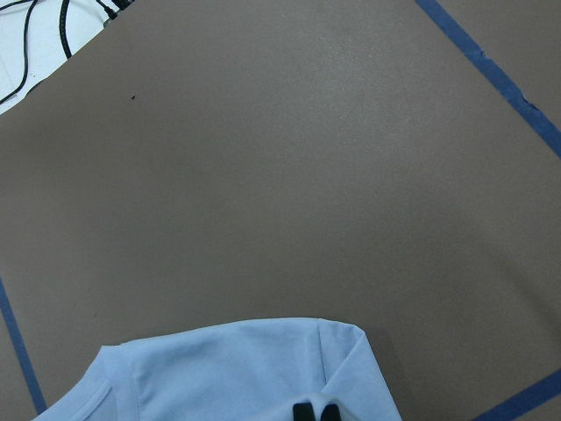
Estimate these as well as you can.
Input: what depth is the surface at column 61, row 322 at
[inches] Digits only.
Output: 12.4
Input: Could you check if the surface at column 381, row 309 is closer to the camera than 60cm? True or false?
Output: True
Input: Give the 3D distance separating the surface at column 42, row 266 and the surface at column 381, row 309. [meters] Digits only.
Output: 0.270
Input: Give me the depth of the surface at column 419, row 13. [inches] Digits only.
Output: 10.7
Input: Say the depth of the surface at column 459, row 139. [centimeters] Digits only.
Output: 24.9
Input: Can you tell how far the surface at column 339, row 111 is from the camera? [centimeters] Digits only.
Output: 27.6
